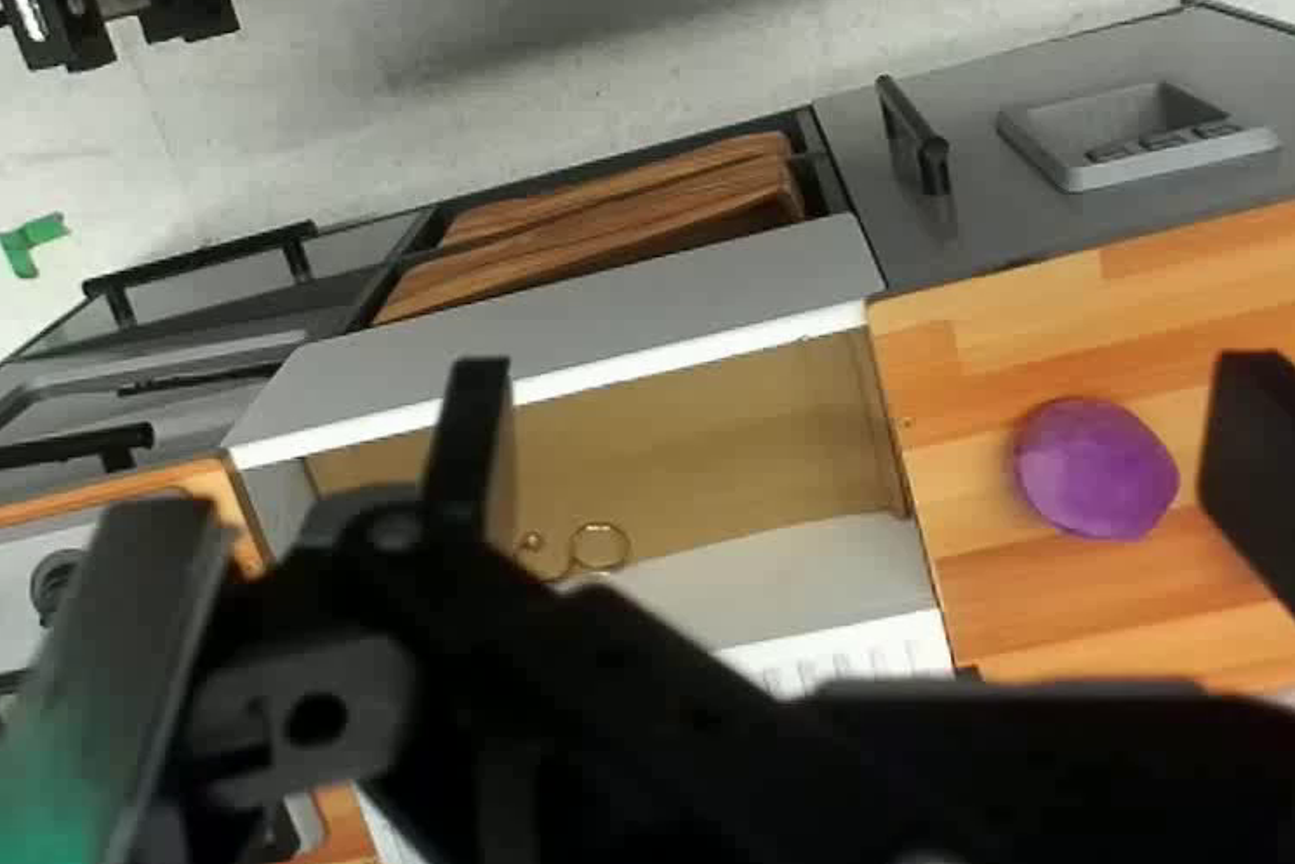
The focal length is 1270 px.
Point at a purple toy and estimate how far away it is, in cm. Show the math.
Location: (1097, 468)
Edge pixels: (1094, 397), (1094, 541)
Size in the image = 541 - 397 = 144 px
Actual size ≈ 6.5 cm
Depth = focal length × actual size / size in the image = 1270 × 6.5 / 144 = 57.3 cm
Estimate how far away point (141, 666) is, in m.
0.09
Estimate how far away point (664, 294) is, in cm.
71.4
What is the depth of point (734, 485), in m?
0.72
